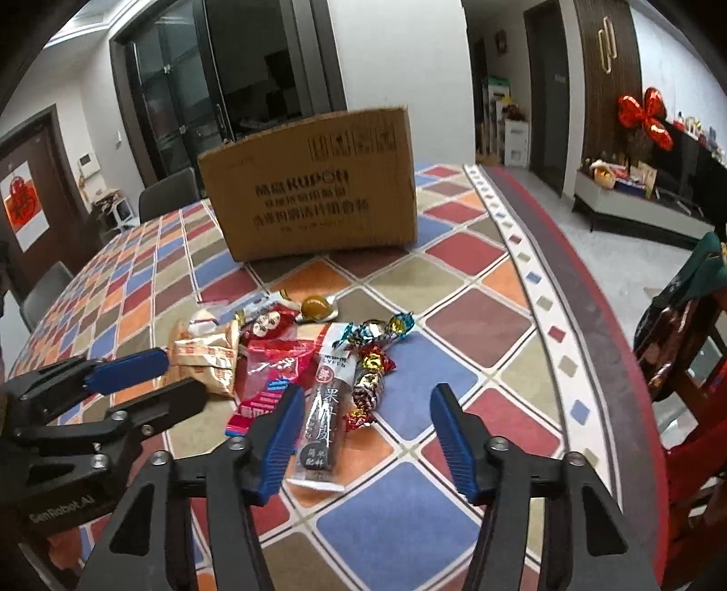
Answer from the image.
[request] Quick one: depth of the spot at (304, 286)? Use cm. Digits only.
[reply] 28.1
[request] Which is closer: the spot at (531, 179), the spot at (452, 123)?
[reply] spot at (452, 123)
[request] The spot at (395, 325) vs the spot at (282, 116): is the first one nearer the camera?
[reply] yes
